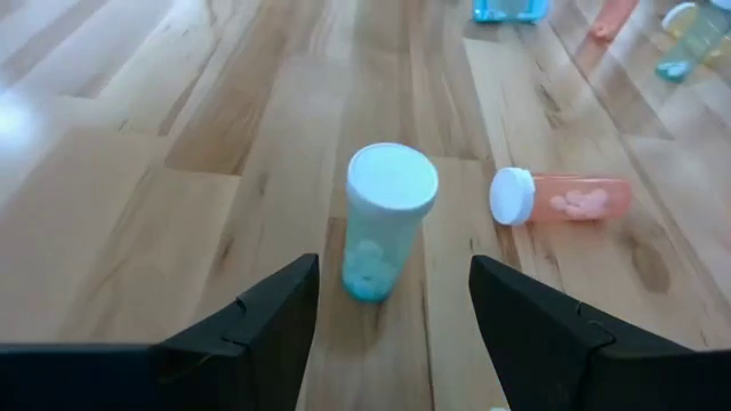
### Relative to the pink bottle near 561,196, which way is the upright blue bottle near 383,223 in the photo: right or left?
left

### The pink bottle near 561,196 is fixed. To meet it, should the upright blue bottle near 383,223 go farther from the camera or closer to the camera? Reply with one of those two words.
farther

